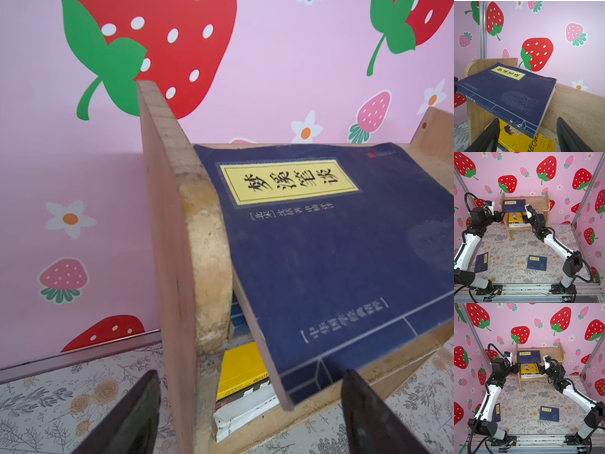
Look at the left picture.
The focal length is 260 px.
In the end effector frame, what up/down move lines me up with the navy book at (353,249)? Report lengths in millimetres. Use a full sentence. On the wrist cam picture, the navy book at (353,249) is away from where the fingers aim, vertically, by 18 mm up.
Could you tell me how far to the left or right the navy book at (353,249) is from the fingers? Report lengths in millimetres. Use a full sentence. Seen from the wrist camera, the navy book at (353,249) is offset from the fingertips by 57 mm right.
How far forward must the end effector still travel before its fingertips draw level with the navy book at (353,249)? Report lengths in millimetres. Use a full sentence. The forward offset of the navy book at (353,249) from the gripper's fingertips along the gripper's axis is 62 mm.
